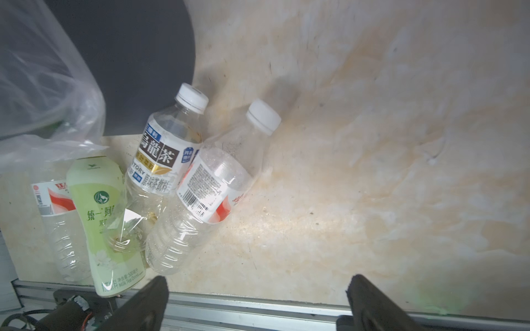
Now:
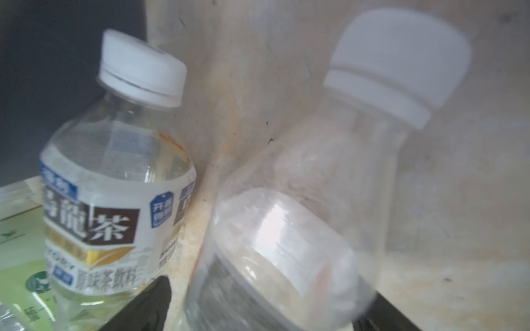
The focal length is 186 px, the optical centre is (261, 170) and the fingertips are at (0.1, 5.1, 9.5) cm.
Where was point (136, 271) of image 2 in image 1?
[167, 184]
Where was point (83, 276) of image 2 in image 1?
[147, 178]
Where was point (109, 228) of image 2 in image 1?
[166, 156]
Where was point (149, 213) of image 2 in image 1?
[182, 154]
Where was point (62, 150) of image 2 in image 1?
[157, 121]
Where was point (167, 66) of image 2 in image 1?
[202, 98]
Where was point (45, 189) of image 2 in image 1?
[146, 135]
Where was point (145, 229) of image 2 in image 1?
[178, 162]
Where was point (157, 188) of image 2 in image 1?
[188, 144]
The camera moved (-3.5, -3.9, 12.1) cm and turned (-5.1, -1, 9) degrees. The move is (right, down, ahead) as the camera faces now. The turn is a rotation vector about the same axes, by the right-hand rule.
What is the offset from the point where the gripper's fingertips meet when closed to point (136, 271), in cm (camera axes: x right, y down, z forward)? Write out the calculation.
Same point in image 1: (167, 184)
Lens distortion: small
With the camera's turn undone = (167, 184) rotated by (5.1, 1, -9) degrees = (174, 181)
Shift in y = 181 - 271 = -90 px
Pixels from centre = 181 - 170 = 11 px
Depth = (focal length * move down - pixels from centre * move ahead) / shift = (186 * (-3.9) - 11 * 12.1) / (-90) = (-725.4 - 133.1) / (-90) = -858.5 / (-90) = 9.5 cm
Right of the camera ≈ -6.4 cm
Down from the camera ≈ 4.8 cm
Offset = (right, down, depth) - fingertips = (-6.4, 4.8, 9.5) - (0.1, 5.1, 9.5) = (-6.5, -0.3, 0.0) cm
Between the fingers? no
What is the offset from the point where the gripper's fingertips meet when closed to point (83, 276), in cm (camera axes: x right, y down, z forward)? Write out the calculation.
Same point in image 1: (147, 178)
Lens distortion: small
With the camera's turn undone = (147, 178) rotated by (5.1, 1, -9) degrees = (153, 179)
Shift in y = 179 - 276 = -97 px
Pixels from centre = 179 - 170 = 9 px
Depth = (focal length * move down - pixels from centre * move ahead) / shift = (186 * (-3.9) - 9 * 12.1) / (-97) = (-725.4 - 108.9) / (-97) = -834.3 / (-97) = 8.6 cm
Right of the camera ≈ -8.2 cm
Down from the camera ≈ 4.6 cm
Offset = (right, down, depth) - fingertips = (-8.2, 4.6, 8.6) - (0.1, 5.1, 9.5) = (-8.3, -0.5, -0.9) cm
Between the fingers? no
